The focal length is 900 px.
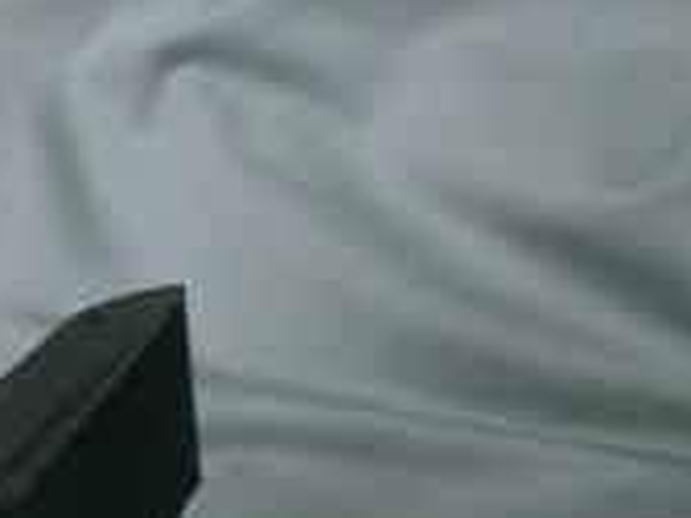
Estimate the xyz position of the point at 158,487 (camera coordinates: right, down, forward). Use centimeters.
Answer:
(-1.8, 2.3, 9.1)

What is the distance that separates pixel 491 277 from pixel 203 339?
48mm

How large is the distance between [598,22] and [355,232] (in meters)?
0.053

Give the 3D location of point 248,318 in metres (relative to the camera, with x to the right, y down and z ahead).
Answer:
(-0.015, 0.010, 0.146)

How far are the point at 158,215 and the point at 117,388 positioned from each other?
0.275ft

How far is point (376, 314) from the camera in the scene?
13.7 cm

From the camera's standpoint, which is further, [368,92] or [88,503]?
[368,92]

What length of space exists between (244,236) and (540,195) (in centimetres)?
5.0

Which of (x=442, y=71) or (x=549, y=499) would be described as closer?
(x=549, y=499)

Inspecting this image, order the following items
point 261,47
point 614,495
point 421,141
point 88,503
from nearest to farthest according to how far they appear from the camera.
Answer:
point 88,503, point 614,495, point 421,141, point 261,47

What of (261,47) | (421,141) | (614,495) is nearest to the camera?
(614,495)

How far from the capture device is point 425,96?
0.497 ft

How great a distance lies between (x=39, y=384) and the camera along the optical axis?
3.17 inches

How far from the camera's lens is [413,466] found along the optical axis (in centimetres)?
12.4

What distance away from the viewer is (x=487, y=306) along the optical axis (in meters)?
0.130

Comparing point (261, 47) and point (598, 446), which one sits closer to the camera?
point (598, 446)

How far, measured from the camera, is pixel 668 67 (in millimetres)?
135

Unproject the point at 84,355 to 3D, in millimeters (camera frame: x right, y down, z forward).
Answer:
(-24, 9, 86)

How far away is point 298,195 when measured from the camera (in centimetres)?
15.3

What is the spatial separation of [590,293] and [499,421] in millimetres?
22

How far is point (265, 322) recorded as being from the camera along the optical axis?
144 millimetres

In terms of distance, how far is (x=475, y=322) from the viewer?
0.425 ft
